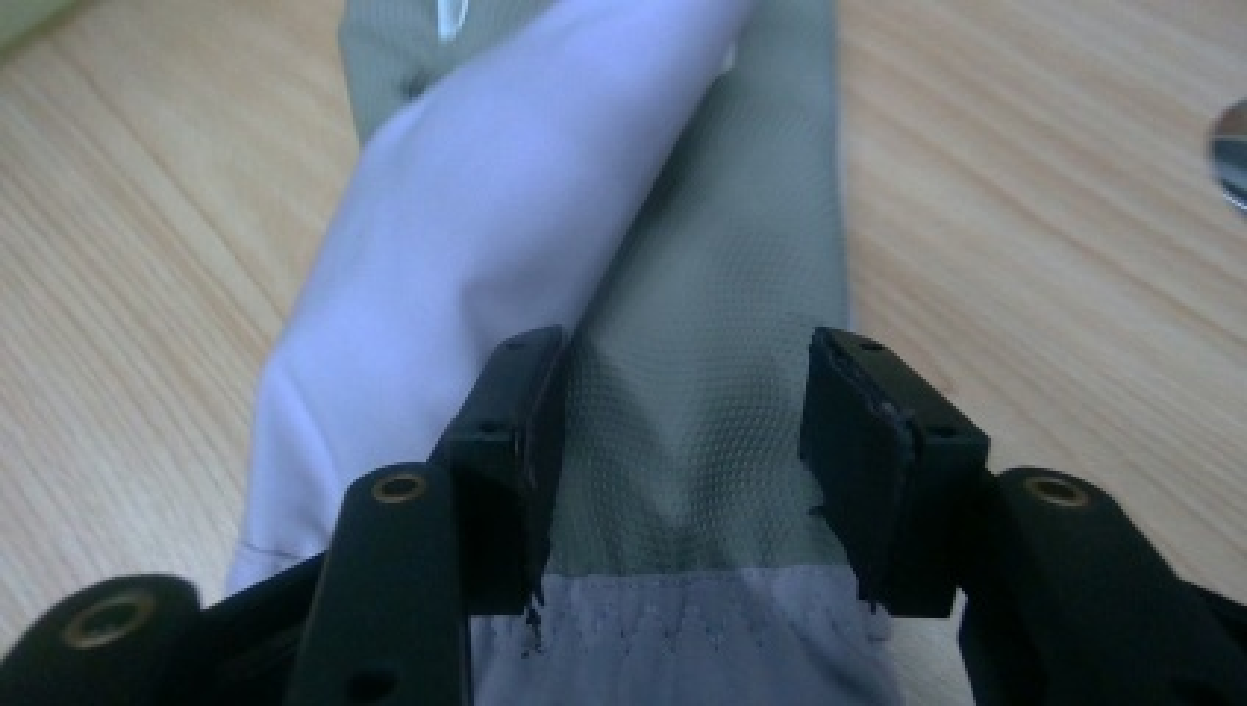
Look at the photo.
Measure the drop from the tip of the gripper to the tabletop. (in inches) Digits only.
0.6

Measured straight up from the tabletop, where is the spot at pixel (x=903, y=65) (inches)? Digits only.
0.0

